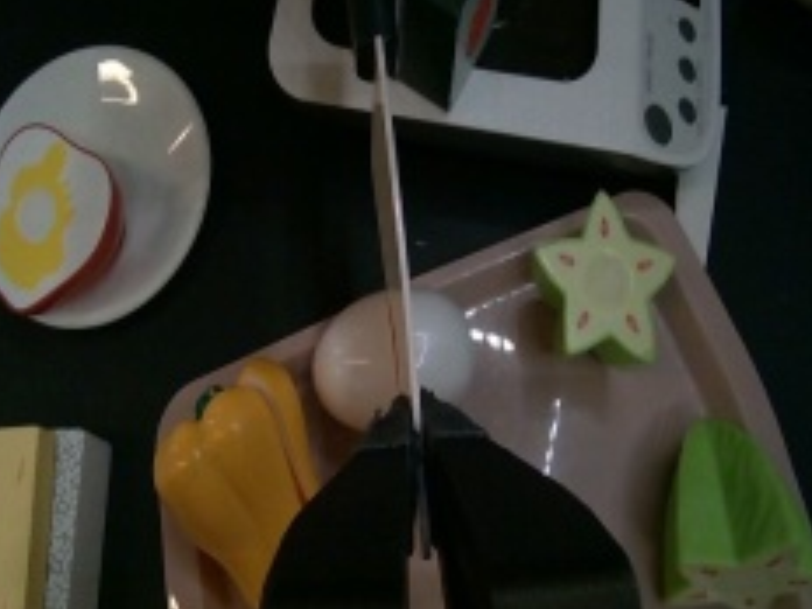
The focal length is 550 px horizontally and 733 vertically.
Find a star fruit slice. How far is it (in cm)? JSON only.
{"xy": [600, 274], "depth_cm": 21.0}
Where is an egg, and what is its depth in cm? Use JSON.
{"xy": [351, 358], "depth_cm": 19.6}
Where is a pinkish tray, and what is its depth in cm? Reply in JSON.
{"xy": [593, 425], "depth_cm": 22.5}
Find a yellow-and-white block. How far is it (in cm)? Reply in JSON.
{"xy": [22, 582], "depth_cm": 18.5}
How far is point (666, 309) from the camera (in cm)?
22.9
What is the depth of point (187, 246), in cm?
24.1
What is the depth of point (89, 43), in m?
0.28
